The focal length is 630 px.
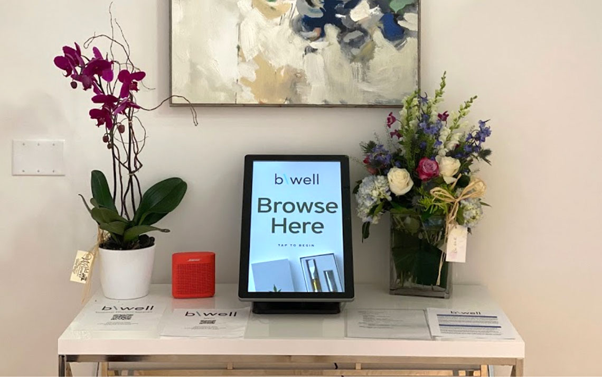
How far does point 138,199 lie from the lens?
1.82 meters

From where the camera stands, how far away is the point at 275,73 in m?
1.76

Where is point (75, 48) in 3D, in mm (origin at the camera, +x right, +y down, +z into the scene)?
(-626, -387, 1742)

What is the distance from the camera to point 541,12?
5.77 ft

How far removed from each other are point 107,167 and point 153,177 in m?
0.14

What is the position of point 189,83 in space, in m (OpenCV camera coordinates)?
(-0.31, -0.29, 1.76)

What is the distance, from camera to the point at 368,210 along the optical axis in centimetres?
165

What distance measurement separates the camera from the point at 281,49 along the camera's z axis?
1.75 metres

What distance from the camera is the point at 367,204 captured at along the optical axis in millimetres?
1641

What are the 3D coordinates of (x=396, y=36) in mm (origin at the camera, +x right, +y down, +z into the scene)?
(267, -422, 1744)

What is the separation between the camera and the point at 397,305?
1614 millimetres

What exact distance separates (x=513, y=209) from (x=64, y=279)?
4.31 feet

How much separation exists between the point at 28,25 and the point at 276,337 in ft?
3.68

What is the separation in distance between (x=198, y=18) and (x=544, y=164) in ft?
3.48

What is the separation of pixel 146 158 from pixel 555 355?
1.31 meters

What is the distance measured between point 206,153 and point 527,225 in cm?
95

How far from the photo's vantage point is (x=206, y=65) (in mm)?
1756

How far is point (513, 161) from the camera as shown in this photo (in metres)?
1.79
